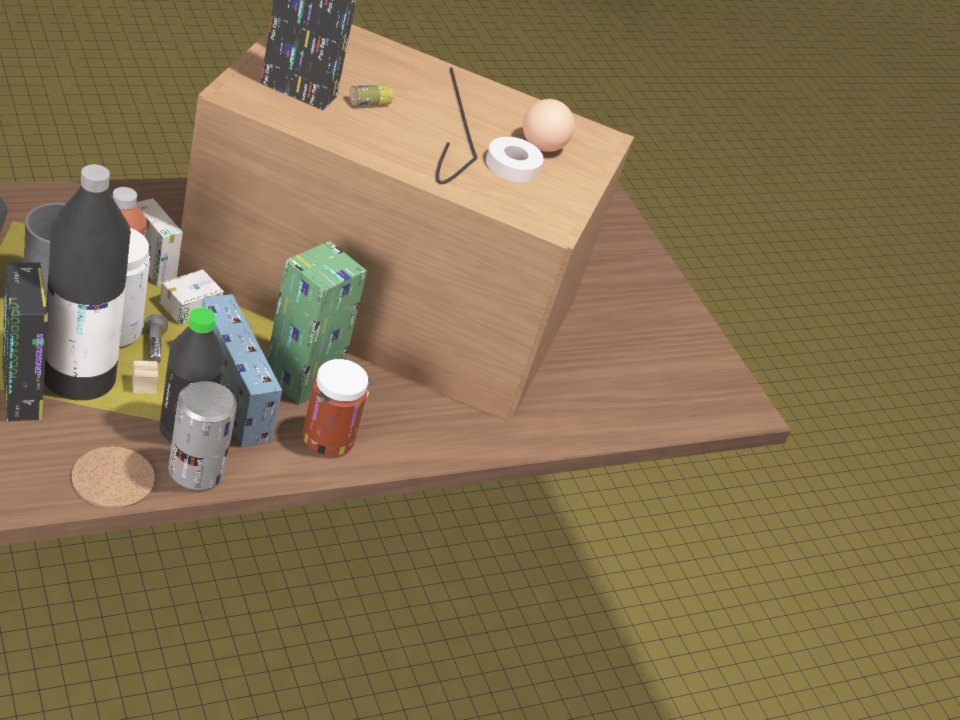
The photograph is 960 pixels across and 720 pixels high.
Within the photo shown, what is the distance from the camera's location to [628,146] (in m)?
1.94

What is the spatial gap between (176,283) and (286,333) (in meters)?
0.20

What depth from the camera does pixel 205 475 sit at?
169.2cm

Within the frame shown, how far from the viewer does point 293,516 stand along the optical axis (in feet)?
9.29

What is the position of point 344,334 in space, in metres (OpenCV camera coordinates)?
(-0.171, -0.032, 1.833)

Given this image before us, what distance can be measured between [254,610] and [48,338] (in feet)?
3.42

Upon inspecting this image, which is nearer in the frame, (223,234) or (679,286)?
(223,234)

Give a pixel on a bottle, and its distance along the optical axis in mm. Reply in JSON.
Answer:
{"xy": [86, 290], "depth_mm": 1657}

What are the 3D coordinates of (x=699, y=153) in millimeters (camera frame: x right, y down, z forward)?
(636, -599, 4212)

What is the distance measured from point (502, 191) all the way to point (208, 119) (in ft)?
1.23

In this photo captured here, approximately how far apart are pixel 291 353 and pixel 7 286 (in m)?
0.35

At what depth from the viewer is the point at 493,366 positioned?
1.88 metres

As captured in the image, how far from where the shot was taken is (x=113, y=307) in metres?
1.70

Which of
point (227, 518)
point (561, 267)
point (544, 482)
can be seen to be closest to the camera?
point (561, 267)

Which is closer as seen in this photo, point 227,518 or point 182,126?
point 227,518

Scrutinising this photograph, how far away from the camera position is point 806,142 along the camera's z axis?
14.469 ft

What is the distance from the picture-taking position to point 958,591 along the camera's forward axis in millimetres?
3122

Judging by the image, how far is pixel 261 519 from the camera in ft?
9.21
